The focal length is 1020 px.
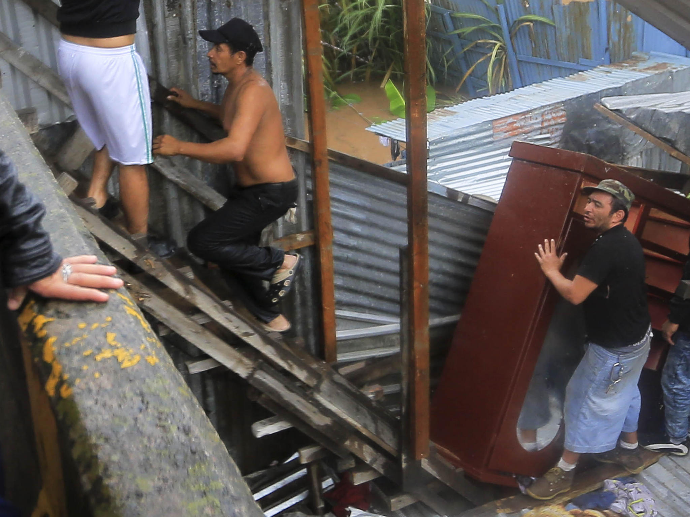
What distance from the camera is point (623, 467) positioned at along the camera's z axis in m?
6.87

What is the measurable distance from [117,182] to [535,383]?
3368 mm

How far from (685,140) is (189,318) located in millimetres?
3818

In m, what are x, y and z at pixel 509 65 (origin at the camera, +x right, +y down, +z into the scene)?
(2.33, -2.78, 14.55)

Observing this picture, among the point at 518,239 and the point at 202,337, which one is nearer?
the point at 202,337

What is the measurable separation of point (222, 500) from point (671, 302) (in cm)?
611

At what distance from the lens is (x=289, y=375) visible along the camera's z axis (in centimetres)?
558

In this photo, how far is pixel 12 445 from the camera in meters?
1.99

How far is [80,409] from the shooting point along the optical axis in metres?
1.52

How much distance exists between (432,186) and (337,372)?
2.86m

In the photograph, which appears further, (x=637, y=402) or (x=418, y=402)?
(x=637, y=402)

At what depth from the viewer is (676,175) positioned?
8.27 meters

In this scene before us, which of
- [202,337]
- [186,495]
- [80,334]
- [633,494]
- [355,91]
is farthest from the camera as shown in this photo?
[355,91]

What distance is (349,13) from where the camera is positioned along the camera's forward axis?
46.1ft

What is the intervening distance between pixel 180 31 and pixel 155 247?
113 cm

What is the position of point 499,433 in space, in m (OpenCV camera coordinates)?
(1.00, 1.13, 6.98)

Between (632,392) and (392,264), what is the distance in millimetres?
1733

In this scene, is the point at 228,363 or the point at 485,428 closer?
the point at 228,363

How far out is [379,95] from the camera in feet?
49.7

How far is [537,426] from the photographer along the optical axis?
7327mm

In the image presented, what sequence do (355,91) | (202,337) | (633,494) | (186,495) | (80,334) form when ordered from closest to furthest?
1. (186,495)
2. (80,334)
3. (202,337)
4. (633,494)
5. (355,91)

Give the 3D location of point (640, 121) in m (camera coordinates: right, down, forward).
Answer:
(2.08, -0.98, 7.29)

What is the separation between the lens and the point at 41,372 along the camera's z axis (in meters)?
1.67
